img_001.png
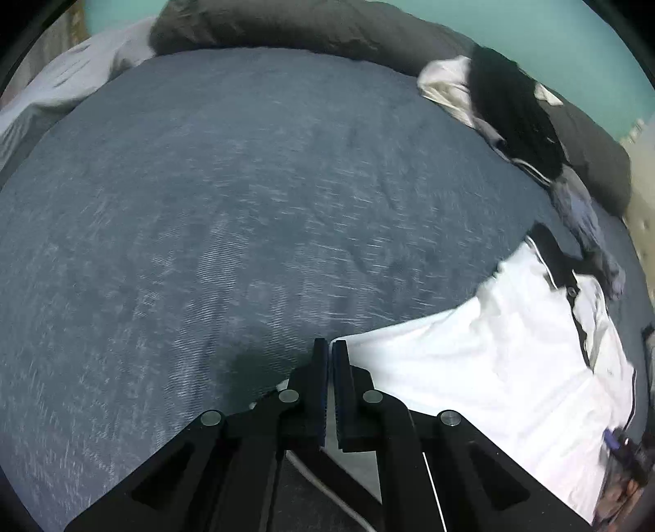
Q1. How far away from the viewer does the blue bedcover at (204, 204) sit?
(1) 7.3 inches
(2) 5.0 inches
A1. (1)

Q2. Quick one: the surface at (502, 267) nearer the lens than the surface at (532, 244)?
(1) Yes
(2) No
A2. (1)

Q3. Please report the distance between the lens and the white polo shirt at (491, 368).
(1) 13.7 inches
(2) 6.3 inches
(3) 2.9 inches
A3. (2)

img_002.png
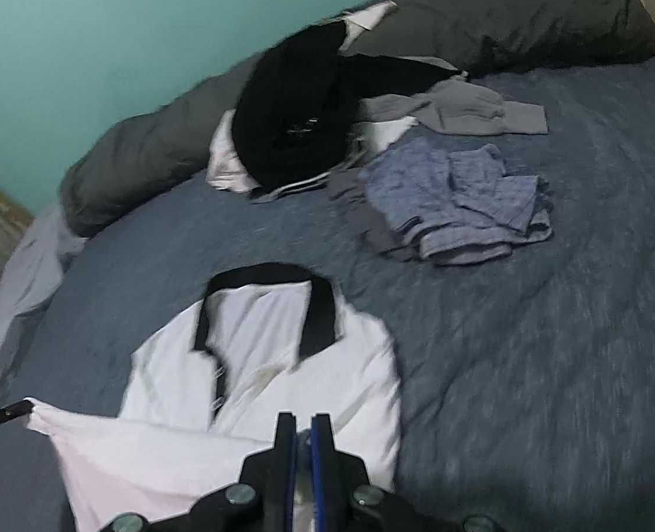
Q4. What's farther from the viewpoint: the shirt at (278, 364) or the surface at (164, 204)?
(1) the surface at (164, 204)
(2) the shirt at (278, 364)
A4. (1)

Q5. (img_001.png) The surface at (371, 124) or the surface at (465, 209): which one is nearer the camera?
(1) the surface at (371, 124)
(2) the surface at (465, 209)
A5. (2)

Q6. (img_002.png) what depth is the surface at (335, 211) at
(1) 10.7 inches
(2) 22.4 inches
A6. (2)

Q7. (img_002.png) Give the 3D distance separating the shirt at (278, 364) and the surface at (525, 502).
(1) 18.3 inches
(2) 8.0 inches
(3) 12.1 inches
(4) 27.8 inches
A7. (3)

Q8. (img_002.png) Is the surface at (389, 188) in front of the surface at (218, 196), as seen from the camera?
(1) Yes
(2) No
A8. (1)

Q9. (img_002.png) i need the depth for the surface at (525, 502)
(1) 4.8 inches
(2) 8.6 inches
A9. (2)

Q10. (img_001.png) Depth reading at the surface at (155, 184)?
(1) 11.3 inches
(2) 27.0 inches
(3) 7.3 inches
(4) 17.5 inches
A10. (3)

